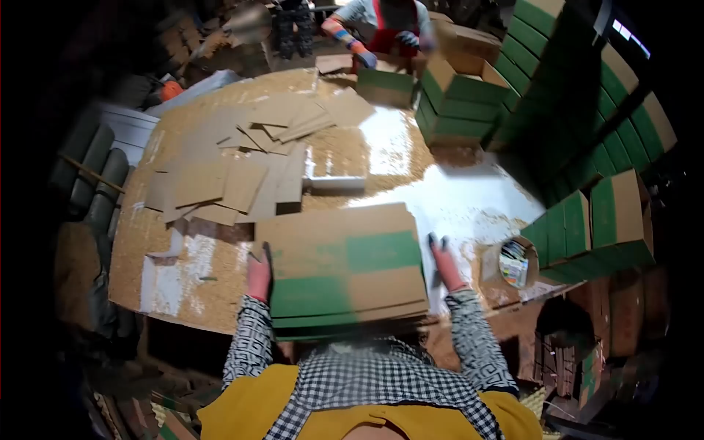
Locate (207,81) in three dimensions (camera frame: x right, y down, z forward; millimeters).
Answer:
(-1420, -1398, 1481)

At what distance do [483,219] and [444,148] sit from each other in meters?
0.333

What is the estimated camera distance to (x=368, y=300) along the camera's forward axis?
536 mm

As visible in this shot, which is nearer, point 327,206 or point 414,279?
point 414,279

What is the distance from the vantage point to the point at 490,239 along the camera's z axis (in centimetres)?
71.5

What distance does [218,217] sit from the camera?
63.6 centimetres

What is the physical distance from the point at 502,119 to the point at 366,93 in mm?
598

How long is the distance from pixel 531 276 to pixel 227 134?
1.245 meters

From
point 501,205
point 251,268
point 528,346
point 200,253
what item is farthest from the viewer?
point 528,346

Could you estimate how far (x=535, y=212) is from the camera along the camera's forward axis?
77.1 centimetres

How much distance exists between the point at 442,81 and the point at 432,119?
17.3 cm

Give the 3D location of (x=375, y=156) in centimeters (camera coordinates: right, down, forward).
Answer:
(7.9, -26.6, 82.4)

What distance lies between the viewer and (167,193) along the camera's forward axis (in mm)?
657

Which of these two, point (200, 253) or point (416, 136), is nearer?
point (200, 253)

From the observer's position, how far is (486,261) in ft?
2.083

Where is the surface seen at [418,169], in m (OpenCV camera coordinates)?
(0.237, -0.209, 0.789)

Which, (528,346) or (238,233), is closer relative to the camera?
(238,233)

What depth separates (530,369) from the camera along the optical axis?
0.998 m

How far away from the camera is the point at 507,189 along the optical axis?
788 mm

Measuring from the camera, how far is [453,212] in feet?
2.438

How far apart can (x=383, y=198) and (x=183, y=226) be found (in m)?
0.787

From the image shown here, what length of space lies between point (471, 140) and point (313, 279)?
892 mm

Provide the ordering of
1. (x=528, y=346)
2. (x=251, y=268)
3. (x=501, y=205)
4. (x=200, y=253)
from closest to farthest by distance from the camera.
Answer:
(x=251, y=268), (x=200, y=253), (x=501, y=205), (x=528, y=346)
